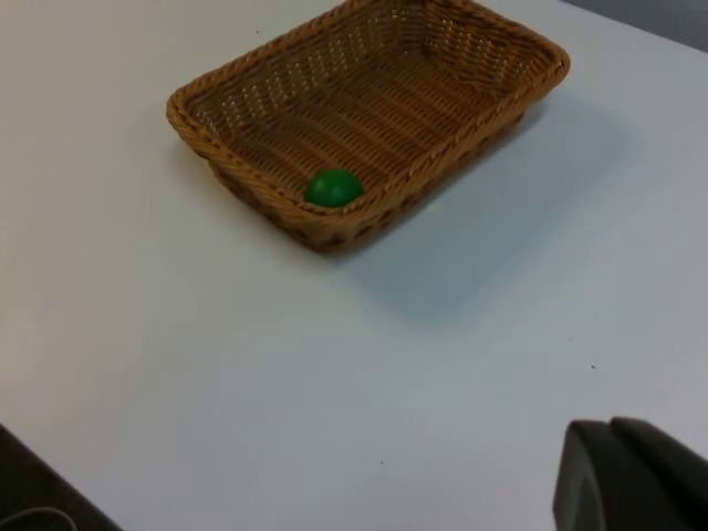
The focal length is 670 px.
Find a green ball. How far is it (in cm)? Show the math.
Pixel: (333, 188)
Opposite edges: (306, 188), (363, 188)
Span in pixels = 363 − 306 = 57 px
Actual span ≈ 4.1 cm
Distance from the camera = focal length × actual span / span in pixels = 670 × 4.1 / 57 = 48.2 cm
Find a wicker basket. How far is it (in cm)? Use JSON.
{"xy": [392, 91], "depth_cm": 61.6}
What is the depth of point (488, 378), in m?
0.443
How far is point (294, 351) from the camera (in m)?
0.450
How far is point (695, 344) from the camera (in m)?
0.466
